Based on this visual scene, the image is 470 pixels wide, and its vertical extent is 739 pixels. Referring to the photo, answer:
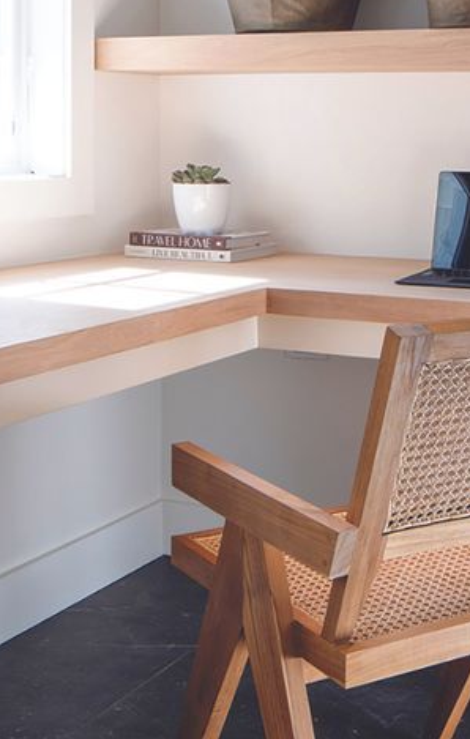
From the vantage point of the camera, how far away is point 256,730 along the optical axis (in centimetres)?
224

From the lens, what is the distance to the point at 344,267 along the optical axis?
257 cm

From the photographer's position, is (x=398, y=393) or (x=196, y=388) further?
(x=196, y=388)

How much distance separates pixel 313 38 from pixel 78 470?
1.09m

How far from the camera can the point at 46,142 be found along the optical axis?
266 centimetres

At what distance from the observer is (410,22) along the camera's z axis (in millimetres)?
2595

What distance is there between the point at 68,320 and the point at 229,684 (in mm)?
567

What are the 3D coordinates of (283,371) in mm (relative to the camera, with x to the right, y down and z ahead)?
(114, 0, 2901)

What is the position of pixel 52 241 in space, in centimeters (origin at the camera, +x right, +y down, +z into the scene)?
(-39, -28, 263)

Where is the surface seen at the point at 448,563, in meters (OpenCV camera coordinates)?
(0.30, 0.27, 1.75)

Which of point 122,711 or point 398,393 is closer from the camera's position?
point 398,393

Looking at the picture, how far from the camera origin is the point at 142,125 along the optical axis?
2.91 meters

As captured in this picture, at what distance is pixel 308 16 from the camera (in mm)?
2493

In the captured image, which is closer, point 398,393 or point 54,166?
point 398,393

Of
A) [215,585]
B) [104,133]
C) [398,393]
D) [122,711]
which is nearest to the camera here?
[398,393]

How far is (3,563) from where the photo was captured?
2595 millimetres

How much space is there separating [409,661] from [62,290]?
39.1 inches

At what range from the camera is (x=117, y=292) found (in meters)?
2.19

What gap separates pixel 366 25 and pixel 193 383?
97cm

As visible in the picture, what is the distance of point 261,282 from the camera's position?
229 cm

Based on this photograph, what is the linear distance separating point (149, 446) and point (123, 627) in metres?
0.52

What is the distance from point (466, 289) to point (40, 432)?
98 centimetres

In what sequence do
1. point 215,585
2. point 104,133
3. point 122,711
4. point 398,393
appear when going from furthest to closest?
1. point 104,133
2. point 122,711
3. point 215,585
4. point 398,393
